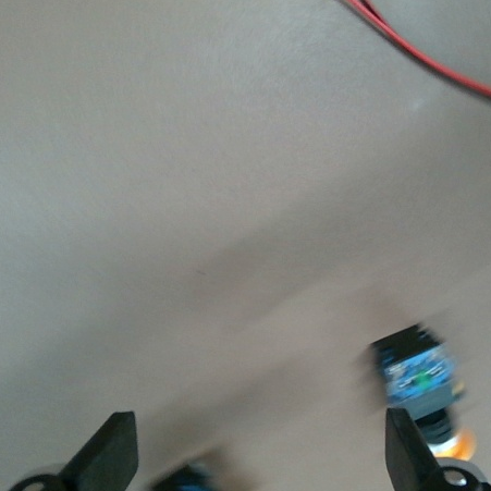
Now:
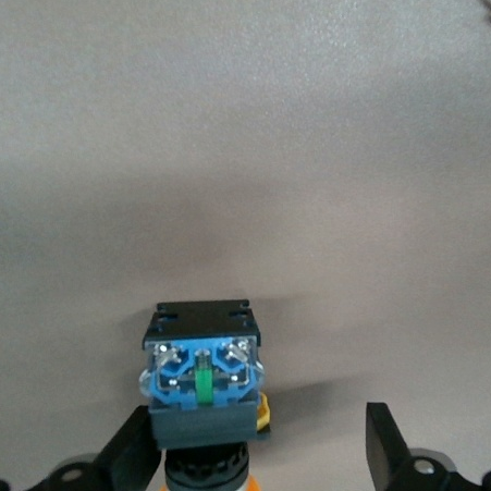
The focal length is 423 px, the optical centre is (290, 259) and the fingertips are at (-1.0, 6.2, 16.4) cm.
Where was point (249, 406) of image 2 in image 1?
[447, 384]
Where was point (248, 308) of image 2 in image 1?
[423, 329]
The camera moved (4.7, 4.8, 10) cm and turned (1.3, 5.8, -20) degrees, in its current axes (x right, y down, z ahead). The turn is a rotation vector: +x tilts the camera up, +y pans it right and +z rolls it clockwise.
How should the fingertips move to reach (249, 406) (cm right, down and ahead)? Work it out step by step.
Match in image 1: (447, 384)
Lens distortion: small
Corrected for the turn = (447, 384) rotated by (-1.3, -5.8, 20) degrees = (350, 429)
Disparity in x = 350 − 249 = 101 px
Pixels from centre = 350 − 290 = 60 px
Depth = (focal length × move right − pixels from centre × move ahead) / disparity = (423 × 4.7 − 60 × 10) / 101 = (1988.1 − 600) / 101 = 1388.1 / 101 = 13.7 cm
Right of the camera = (x − centre x) × depth / focal length = (249 − 290) × 13.7 / 423 = -1.3 cm
Down from the camera = (y − centre y) × depth / focal length = (406 − 259) × 13.7 / 423 = 4.8 cm
From the fingertips = (right, down, depth) − fingertips = (-1.3, 4.8, 13.7) − (-1.0, 6.2, 16.4) = (-0.3, -1.4, -2.7) cm
Between the fingers? maybe
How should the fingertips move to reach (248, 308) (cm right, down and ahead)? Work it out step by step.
Match in image 1: (423, 329)
Lens distortion: small
Corrected for the turn = (423, 329) rotated by (-1.3, -5.8, 20) degrees = (346, 370)
Disparity in x = 346 − 248 = 98 px
Pixels from centre = 346 − 290 = 56 px
Depth = (focal length × move right − pixels from centre × move ahead) / disparity = (423 × 4.7 − 56 × 10) / 98 = (1988.1 − 560) / 98 = 1428.1 / 98 = 14.6 cm
Right of the camera = (x − centre x) × depth / focal length = (248 − 290) × 14.6 / 423 = -1.4 cm
Down from the camera = (y − centre y) × depth / focal length = (308 − 259) × 14.6 / 423 = 1.7 cm
From the fingertips = (right, down, depth) − fingertips = (-1.4, 1.7, 14.6) − (-1.0, 6.2, 16.4) = (-0.4, -4.5, -1.8) cm
Between the fingers? no
